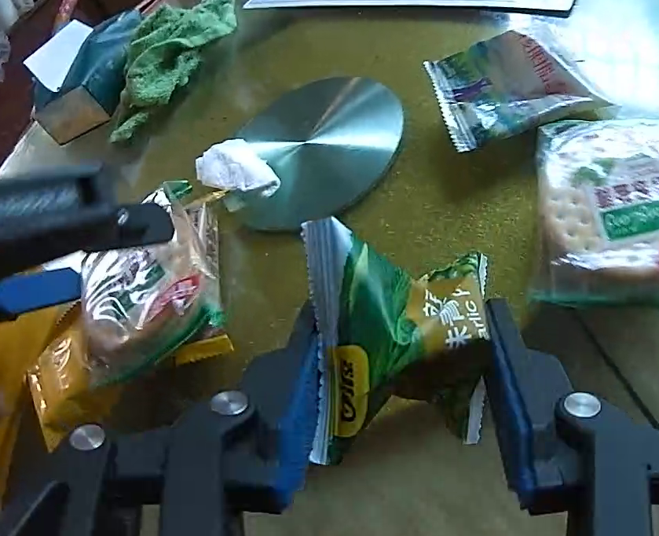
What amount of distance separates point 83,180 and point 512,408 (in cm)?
13.3

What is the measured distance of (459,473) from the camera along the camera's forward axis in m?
0.18

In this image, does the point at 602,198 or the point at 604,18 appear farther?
the point at 604,18

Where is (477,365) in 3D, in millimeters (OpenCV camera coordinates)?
(34, 23, 107)

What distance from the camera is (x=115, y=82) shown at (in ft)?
1.33

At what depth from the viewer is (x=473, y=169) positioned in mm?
224

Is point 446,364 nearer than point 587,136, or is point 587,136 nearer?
point 446,364

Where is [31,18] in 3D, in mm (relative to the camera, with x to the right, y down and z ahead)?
(-884, -648, 1050)

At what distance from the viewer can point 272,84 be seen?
33.2 centimetres

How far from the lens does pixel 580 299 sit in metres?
0.15

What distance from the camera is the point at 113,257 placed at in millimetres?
229

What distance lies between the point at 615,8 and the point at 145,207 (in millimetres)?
302

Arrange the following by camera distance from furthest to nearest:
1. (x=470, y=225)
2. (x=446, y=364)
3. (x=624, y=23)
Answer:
(x=624, y=23) > (x=470, y=225) > (x=446, y=364)

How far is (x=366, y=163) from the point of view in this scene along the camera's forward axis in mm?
251

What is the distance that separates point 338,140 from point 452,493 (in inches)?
7.59

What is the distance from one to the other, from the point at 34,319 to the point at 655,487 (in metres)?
0.32

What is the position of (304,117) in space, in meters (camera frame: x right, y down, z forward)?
(-0.017, -0.093, 0.291)

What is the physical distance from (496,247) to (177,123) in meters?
0.27

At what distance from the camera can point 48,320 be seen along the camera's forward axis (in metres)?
0.28

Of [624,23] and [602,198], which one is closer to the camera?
[602,198]

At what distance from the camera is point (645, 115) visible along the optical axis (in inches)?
8.02

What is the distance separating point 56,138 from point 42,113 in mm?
34

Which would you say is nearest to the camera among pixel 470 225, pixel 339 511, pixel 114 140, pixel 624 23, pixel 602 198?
pixel 602 198
